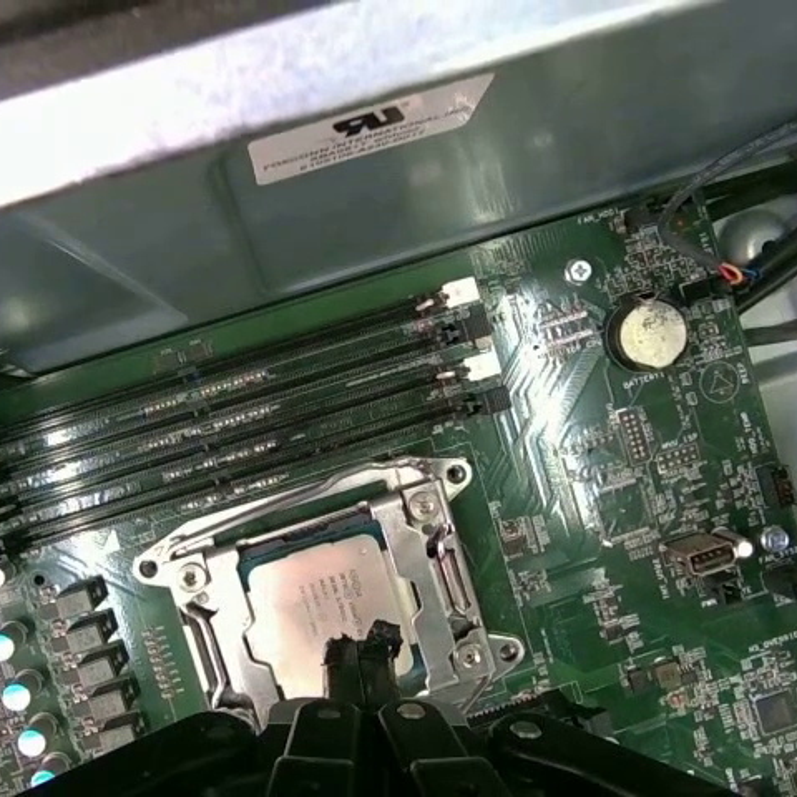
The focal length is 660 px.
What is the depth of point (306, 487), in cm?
19.2
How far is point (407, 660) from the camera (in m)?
0.190
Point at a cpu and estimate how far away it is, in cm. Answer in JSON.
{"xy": [324, 588], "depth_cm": 18.8}
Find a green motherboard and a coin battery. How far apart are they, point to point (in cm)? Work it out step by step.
Green motherboard: at (603, 500), depth ~ 19.8 cm
Coin battery: at (645, 332), depth ~ 19.1 cm
Gap across the image ~ 5.1 cm
Depth gap = 19.8 - 19.1 = 0.7 cm
Straight-line distance = sqrt(gap across the image**2 + depth gap**2) = sqrt(5.1**2 + 0.7**2) = 5.1 cm
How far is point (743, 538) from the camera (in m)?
0.189
